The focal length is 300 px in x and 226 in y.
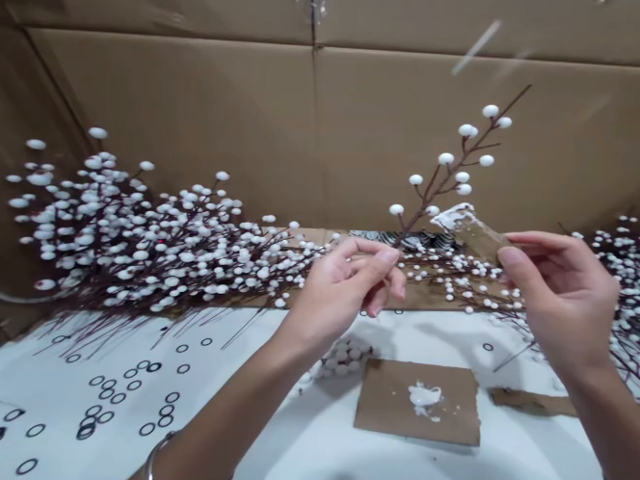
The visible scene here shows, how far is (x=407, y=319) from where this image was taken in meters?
0.460

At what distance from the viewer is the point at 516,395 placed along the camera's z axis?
33.7 cm

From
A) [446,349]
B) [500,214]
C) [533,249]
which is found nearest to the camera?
[533,249]

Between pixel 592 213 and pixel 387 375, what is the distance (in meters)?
0.509

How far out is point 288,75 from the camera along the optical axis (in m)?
0.405

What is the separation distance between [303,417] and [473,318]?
0.953 ft

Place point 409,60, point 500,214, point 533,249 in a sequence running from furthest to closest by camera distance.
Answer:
point 500,214 > point 409,60 > point 533,249

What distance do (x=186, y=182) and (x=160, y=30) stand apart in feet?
0.886

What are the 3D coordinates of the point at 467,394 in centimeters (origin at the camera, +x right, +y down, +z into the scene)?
(17.0, 23.6, 33.5)

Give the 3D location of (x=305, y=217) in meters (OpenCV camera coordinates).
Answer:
(-0.020, -0.055, 0.561)

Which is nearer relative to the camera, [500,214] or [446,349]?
[446,349]

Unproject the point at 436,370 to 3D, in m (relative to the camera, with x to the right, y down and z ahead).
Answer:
(0.147, 0.216, 0.367)

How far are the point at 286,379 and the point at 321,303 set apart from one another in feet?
0.222

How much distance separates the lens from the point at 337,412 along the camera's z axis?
350mm

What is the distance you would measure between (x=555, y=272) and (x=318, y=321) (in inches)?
7.26

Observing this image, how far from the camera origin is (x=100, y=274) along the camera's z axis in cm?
51.3

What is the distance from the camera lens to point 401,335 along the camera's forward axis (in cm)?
43.4

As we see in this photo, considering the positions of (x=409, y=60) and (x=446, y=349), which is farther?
(x=446, y=349)

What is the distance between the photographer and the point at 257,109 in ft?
1.484

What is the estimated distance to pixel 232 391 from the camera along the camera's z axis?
0.670 ft

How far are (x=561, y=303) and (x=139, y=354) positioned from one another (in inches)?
19.37

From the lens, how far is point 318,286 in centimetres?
21.8
